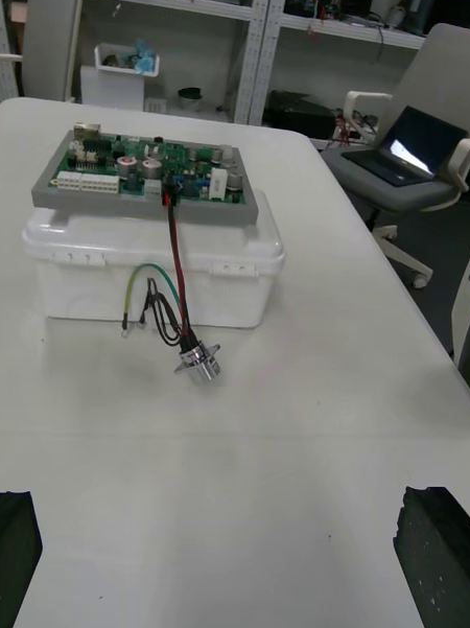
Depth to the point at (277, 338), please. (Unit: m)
0.469 metres
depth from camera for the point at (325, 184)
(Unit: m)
0.854 metres
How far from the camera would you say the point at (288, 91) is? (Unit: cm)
268.7 centimetres
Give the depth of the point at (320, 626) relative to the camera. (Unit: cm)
26.4 centimetres
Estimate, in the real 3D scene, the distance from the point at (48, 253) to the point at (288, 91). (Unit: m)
2.756 metres
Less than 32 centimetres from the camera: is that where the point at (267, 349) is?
no
